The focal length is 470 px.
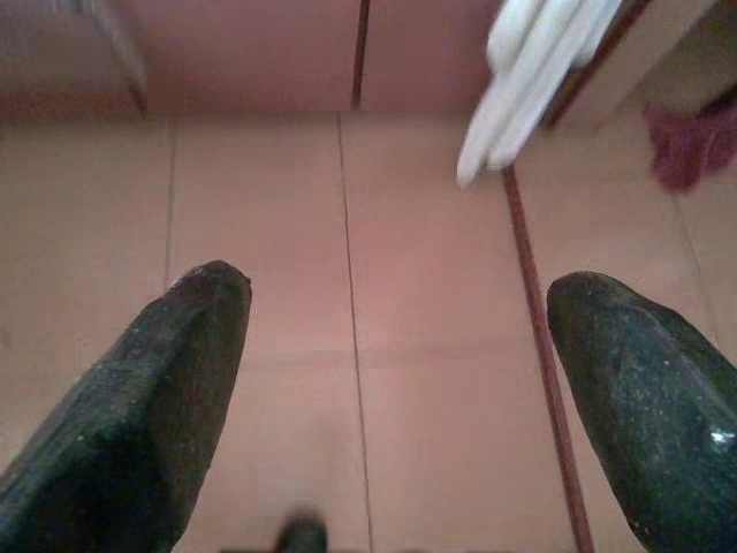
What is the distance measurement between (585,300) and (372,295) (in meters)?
0.686

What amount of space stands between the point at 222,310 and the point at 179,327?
12mm

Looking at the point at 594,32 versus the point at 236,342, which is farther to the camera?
the point at 594,32

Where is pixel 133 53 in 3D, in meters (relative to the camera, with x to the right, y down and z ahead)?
(-0.329, -0.303, 0.648)

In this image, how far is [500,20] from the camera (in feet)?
1.754

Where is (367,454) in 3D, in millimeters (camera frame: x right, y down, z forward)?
(4, 280, 679)

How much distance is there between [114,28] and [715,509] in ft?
2.453

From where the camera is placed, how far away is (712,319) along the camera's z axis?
79.7 centimetres

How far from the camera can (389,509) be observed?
0.654m

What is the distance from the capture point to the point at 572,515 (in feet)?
2.200

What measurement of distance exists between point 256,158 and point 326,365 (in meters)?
0.406

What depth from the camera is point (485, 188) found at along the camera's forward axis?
851mm

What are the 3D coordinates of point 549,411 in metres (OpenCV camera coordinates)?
(0.292, 0.229, 0.715)

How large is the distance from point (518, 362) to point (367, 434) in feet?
0.887

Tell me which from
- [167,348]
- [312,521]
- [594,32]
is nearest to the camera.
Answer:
[167,348]

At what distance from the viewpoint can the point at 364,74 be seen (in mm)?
716

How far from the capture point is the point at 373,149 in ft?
2.852

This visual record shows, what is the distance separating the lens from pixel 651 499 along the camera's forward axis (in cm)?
6.4

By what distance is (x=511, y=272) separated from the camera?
0.796 meters

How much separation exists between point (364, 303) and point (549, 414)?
34.3 cm

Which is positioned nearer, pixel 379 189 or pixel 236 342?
pixel 236 342

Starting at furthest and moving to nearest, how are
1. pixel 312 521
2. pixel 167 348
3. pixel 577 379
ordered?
pixel 312 521 > pixel 577 379 > pixel 167 348

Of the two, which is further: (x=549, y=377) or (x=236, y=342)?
(x=549, y=377)
